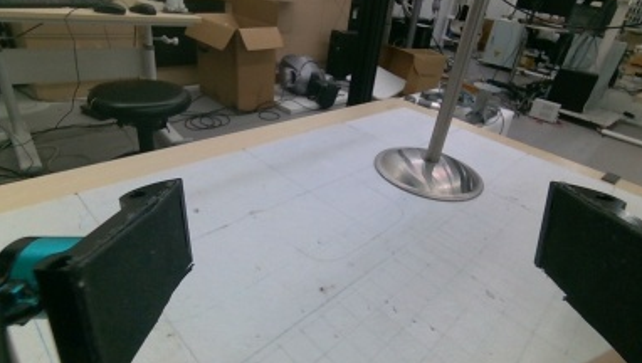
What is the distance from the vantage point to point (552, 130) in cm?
273.3

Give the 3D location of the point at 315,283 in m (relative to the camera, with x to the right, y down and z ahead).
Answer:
(-0.005, 0.084, 0.305)

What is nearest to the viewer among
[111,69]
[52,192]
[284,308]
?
[284,308]

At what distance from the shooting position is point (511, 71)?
346.8cm

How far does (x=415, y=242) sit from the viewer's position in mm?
369

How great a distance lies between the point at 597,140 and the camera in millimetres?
2663

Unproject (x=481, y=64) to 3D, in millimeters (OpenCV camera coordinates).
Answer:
(1675, -1220, 3746)

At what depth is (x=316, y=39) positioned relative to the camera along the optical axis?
9.755 ft

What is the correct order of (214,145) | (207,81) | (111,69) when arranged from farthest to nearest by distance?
(207,81) > (111,69) > (214,145)

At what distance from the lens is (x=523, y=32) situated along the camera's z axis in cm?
336.6

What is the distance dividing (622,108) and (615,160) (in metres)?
1.235

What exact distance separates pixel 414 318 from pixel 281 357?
0.108 metres

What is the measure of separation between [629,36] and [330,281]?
391.3 centimetres

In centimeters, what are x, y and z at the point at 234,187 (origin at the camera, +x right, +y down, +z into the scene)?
(-9.9, 0.7, 41.9)

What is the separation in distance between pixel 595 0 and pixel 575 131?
1.157 m

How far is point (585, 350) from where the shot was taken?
0.277m

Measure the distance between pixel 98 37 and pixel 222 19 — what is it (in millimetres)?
683

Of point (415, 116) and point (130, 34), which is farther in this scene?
point (130, 34)

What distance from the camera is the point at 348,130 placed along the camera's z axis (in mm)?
616

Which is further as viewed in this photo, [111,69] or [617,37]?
[617,37]

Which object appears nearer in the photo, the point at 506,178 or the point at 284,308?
the point at 284,308

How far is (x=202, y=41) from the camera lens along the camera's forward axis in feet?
6.920

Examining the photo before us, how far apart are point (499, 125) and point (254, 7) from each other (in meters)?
1.663
